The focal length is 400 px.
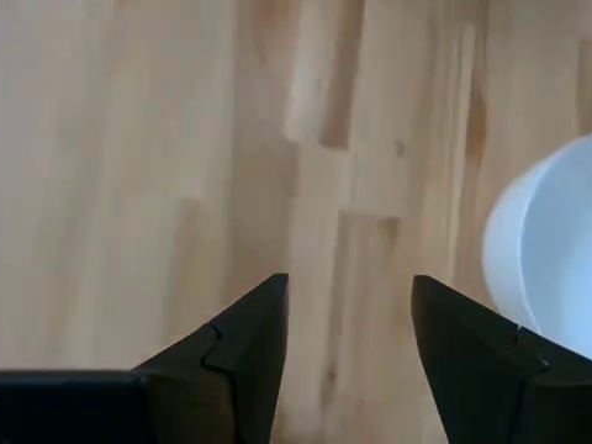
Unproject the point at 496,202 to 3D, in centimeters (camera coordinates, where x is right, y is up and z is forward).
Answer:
(14.8, 1.4, 28.5)

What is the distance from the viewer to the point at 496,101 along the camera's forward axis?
0.29m

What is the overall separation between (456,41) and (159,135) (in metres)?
0.22

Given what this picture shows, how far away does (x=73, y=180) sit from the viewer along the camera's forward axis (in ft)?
0.77

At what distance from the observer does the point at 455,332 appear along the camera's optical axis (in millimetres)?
77

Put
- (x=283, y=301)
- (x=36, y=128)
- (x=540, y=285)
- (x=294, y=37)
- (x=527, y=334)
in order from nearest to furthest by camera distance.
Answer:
(x=527, y=334)
(x=283, y=301)
(x=36, y=128)
(x=294, y=37)
(x=540, y=285)

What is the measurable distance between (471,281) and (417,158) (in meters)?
0.10

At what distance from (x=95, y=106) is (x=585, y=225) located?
35.1cm

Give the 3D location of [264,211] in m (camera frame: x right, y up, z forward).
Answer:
(-0.019, 0.007, 0.253)

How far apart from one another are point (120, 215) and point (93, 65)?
0.289ft

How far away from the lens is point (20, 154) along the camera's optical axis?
229 mm

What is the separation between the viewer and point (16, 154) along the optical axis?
22.9cm

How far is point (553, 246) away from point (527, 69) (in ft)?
0.45

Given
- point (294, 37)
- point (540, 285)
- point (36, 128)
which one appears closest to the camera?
point (36, 128)

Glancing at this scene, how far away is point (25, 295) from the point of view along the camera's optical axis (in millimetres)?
227

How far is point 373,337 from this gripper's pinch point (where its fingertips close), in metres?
0.17

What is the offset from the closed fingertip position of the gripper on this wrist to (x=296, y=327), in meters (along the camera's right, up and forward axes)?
(-0.016, -0.047, 0.146)

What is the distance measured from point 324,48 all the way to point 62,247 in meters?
0.20

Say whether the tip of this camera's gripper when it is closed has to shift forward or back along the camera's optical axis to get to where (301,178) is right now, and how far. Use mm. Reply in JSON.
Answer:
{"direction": "forward", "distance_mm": 150}

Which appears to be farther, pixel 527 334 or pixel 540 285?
pixel 540 285

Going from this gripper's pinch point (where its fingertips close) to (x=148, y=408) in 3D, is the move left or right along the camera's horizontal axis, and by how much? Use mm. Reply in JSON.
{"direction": "left", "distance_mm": 30}

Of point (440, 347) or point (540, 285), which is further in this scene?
point (540, 285)

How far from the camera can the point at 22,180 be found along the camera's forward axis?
22.9cm

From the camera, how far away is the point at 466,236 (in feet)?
0.92

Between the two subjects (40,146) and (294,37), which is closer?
(40,146)

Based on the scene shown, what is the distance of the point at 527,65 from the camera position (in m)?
0.30

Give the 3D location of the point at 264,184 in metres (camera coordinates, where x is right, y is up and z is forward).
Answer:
(-0.019, 0.024, 0.254)
